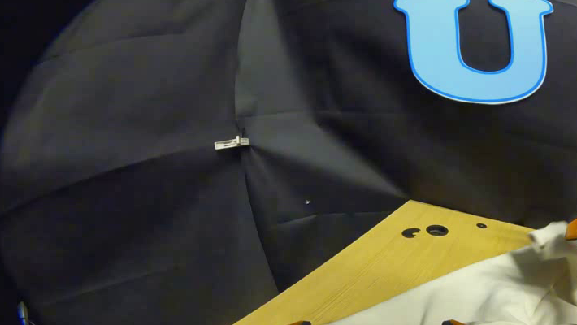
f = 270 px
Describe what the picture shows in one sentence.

A dark, creased fabric backdrop held with a small clip fills most of the view, with a light blue U-shaped piece at the upper right and a white cloth on a yellowish wooden surface with dark holes at the lower right.

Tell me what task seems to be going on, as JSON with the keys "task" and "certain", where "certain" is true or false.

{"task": "possibly handling a white cloth", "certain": false}

Which sits in front relative to the camera, point (473,97) or point (310,188)?

point (473,97)

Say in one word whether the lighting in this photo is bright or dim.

Dim

Which object, point (499,275) or point (435,41), has more distance to the camera?

point (435,41)

Is point (344,121) at a shallower depth than the spot seen at (381,270)? (Y/N)

N

